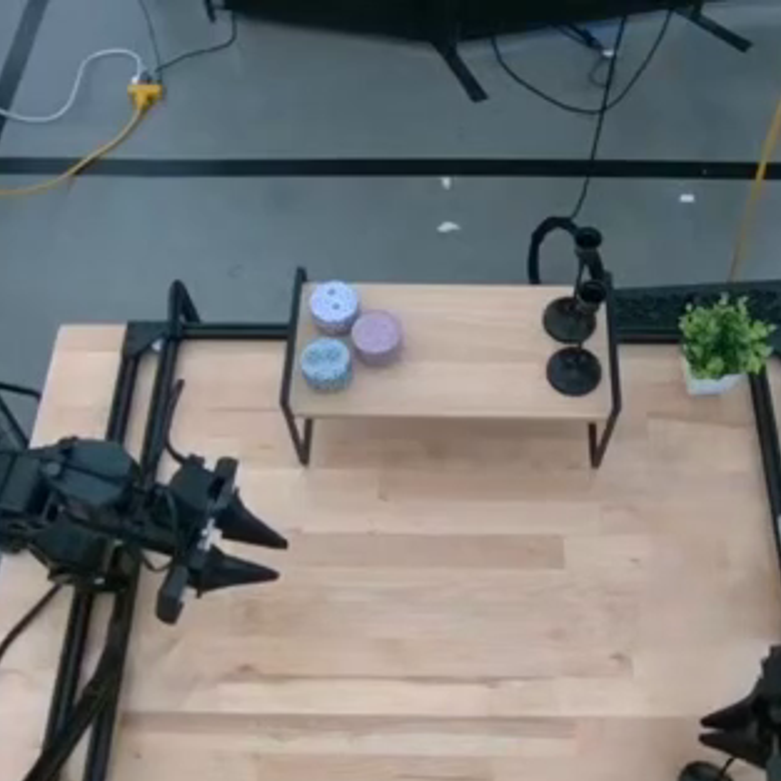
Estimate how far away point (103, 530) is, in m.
0.764
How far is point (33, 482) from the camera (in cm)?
74.6
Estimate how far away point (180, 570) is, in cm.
72.7
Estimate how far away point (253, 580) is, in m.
0.786
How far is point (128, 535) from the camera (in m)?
0.763
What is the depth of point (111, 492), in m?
0.695
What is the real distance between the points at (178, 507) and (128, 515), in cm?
6.4
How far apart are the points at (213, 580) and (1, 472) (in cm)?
22.1
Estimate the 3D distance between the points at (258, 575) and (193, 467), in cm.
12.4
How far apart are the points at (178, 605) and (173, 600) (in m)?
0.008
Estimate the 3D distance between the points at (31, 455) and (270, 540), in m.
0.240
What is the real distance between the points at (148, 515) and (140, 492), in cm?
3.0
